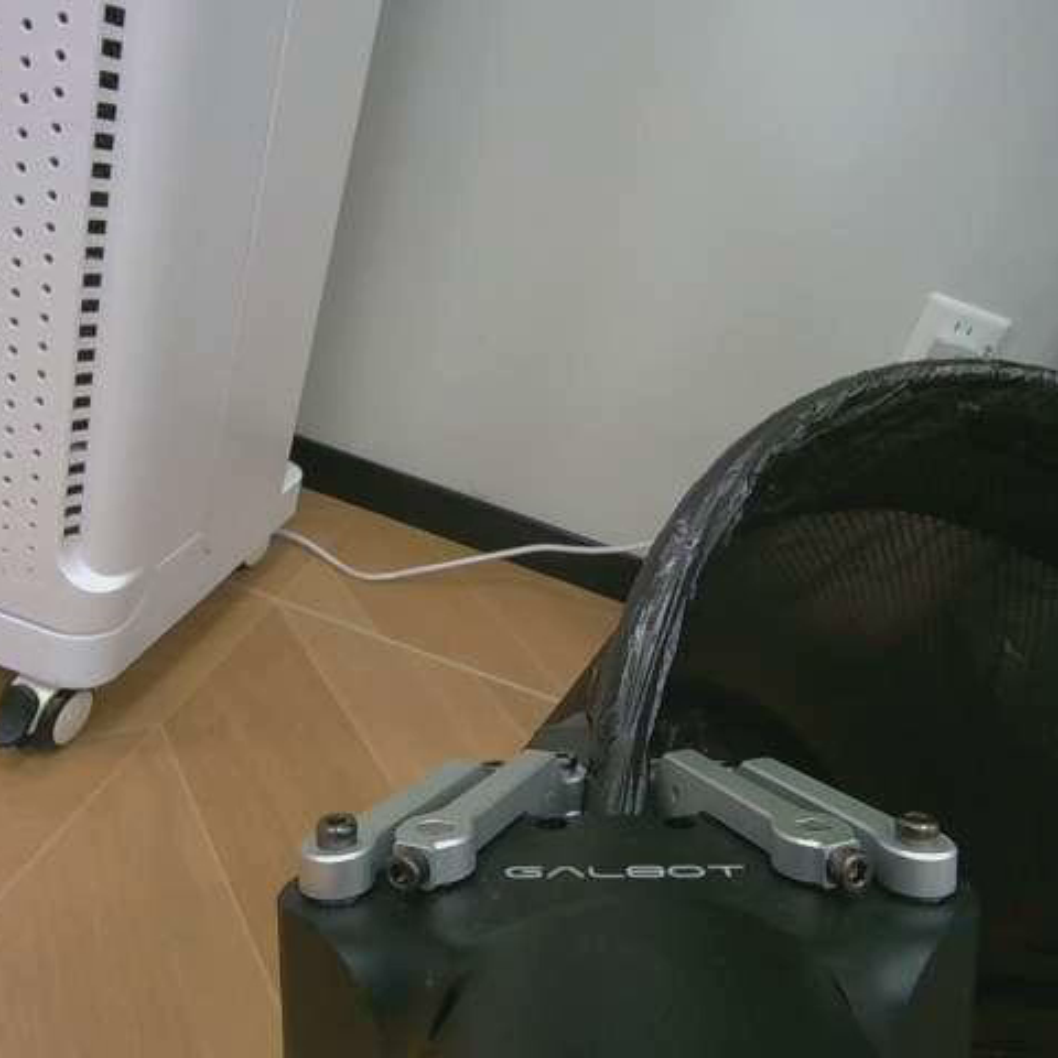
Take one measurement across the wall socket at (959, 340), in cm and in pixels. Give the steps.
Physical size ≈ 8.1 cm
Edge pixels: (918, 326), (997, 354)
Size in the image = √((997 - 918)² + (354 - 326)²) = 84 px
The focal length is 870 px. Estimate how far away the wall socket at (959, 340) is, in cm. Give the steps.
Distance from the camera = focal length · physical size / size in the image = 870 · 8.1 / 84 = 83.9 cm
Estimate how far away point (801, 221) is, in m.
0.829
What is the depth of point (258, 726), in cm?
65.7
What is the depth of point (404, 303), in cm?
91.7
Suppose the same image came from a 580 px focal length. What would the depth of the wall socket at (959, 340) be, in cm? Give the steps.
Distance from the camera = focal length · physical size / size in the image = 580 · 8.1 / 84 = 55.9 cm
